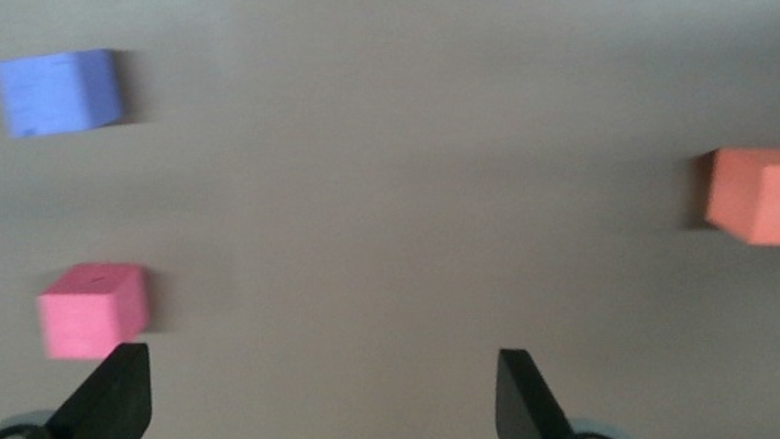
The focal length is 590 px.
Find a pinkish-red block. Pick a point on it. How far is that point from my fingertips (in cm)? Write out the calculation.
Where the fingertips would meet: at (324, 381), depth ≈ 16.4 cm
Pinkish-red block: at (96, 310), depth ≈ 48.1 cm
Forward = object depth − fingertip depth = 48.1 − 16.4 = 31.7 cm
Right of the fingertips ≈ -20.8 cm
Down from the fingertips ≈ 6.3 cm
Distance = √(forward² + right² + down²) = √(31.7² + (-20.8)² + 6.3²) = 38.4 cm
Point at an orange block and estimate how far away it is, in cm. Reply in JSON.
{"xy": [770, 196], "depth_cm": 43.9}
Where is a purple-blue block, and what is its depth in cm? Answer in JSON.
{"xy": [56, 90], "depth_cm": 43.5}
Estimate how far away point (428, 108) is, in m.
0.49
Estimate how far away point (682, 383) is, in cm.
54.7
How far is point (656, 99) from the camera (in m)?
0.48
